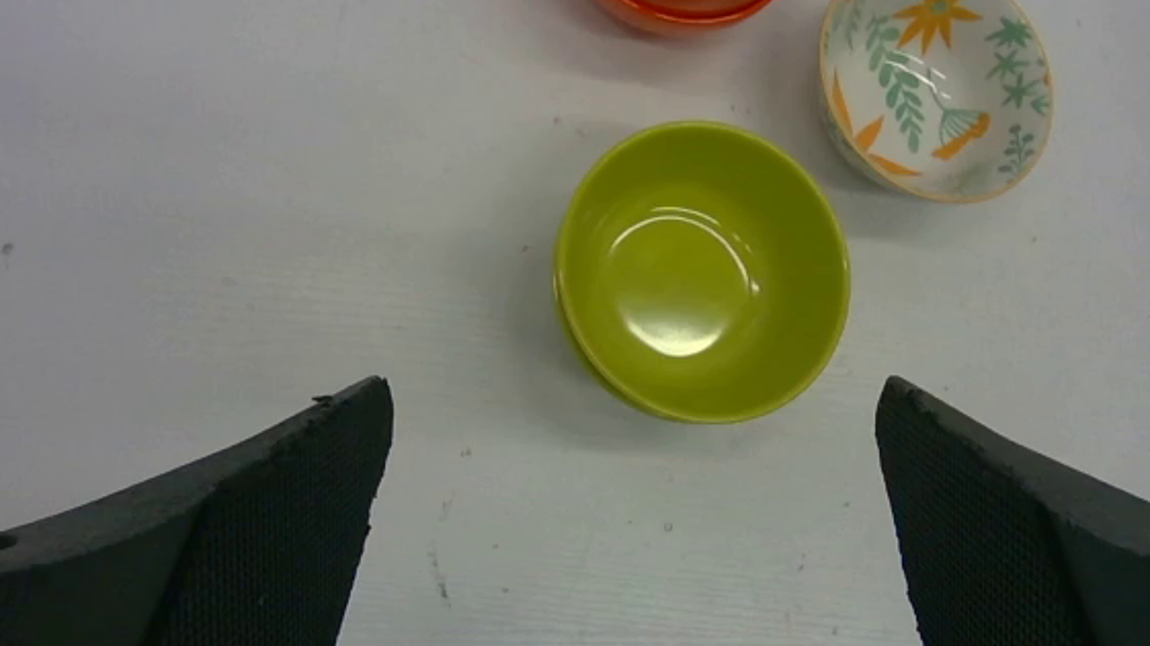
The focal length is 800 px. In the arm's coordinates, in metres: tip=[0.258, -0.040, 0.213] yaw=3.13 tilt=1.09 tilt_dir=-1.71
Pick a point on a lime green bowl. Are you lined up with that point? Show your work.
Lime green bowl: at (704, 281)
Spot straight below the gripper: (528, 463)
Gap right in the image ≈ 0.068 m
Gap up in the image ≈ 0.076 m
Image right, in the arm's axes = (cos(yaw), sin(yaw)) = (cos(3.13), sin(3.13)) = (-1.000, 0.012)
Image up, in the arm's axes = (-sin(yaw), cos(yaw)) = (-0.012, -1.000)
Move = gap right * image right + gap up * image up = 0.068 * (-1.000, 0.012) + 0.076 * (-0.012, -1.000) = (-0.069, -0.075) m
Goal = tip + move = (0.258, -0.040) + (-0.069, -0.075) = (0.189, -0.115) m
Distance to move = sqrt((-0.069)^2 + (-0.075)^2) = 0.102 m
Lined up (within 0.02 m)? 0.102 >= 0.02, so no
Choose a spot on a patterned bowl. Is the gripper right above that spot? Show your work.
Patterned bowl: at (935, 78)
Spot straight below the gripper: (528, 463)
Gap right in the image ≈ 0.197 m
Gap up in the image ≈ 0.195 m
Image right, in the arm's axes = (cos(yaw), sin(yaw)) = (cos(3.13), sin(3.13)) = (-1.000, 0.012)
Image up, in the arm's axes = (-sin(yaw), cos(yaw)) = (-0.012, -1.000)
Move = gap right * image right + gap up * image up = 0.197 * (-1.000, 0.012) + 0.195 * (-0.012, -1.000) = (-0.199, -0.193) m
Goal = tip + move = (0.258, -0.040) + (-0.199, -0.193) = (0.059, -0.233) m
Distance to move = sqrt((-0.199)^2 + (-0.193)^2) = 0.277 m
Lined up (within 0.02 m)? 0.277 >= 0.02, so no
